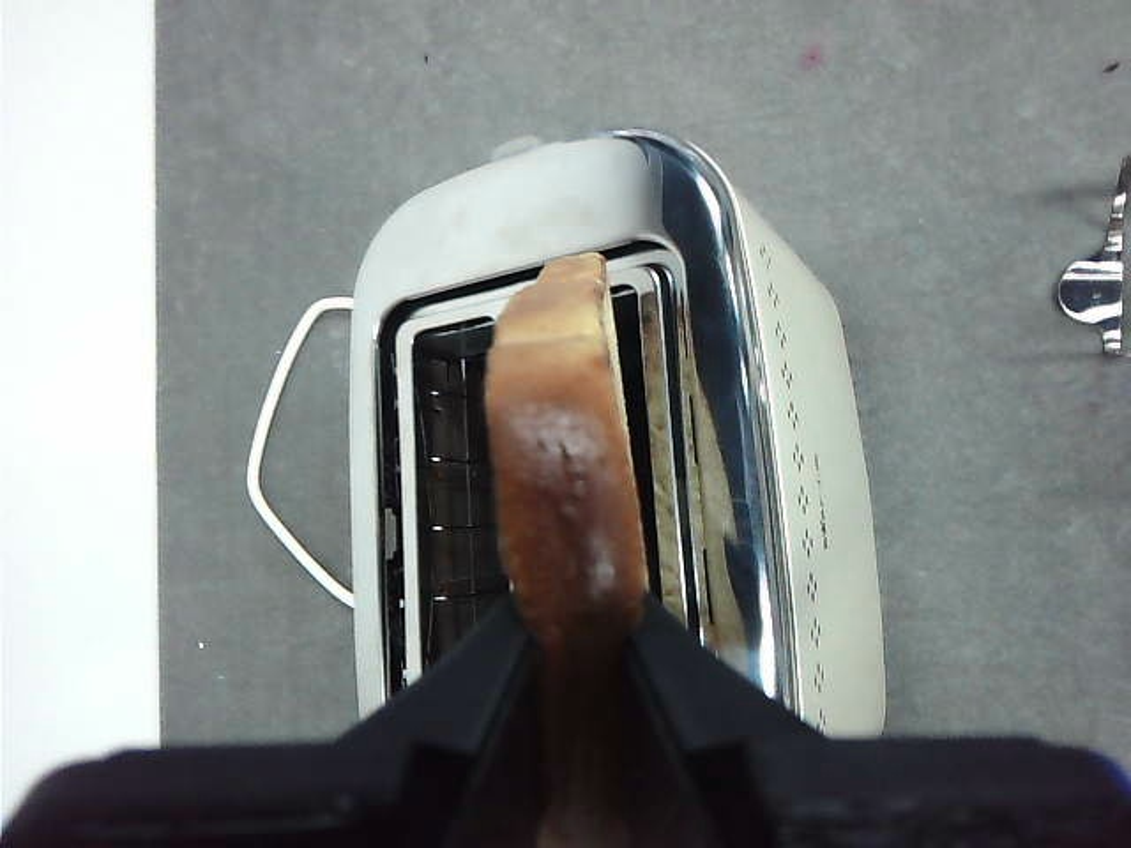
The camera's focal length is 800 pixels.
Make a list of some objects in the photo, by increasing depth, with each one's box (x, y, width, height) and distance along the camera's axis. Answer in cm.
- white toaster: [247, 131, 638, 604], 22.4 cm
- shiny metal clip: [1057, 155, 74, 202], 34.2 cm

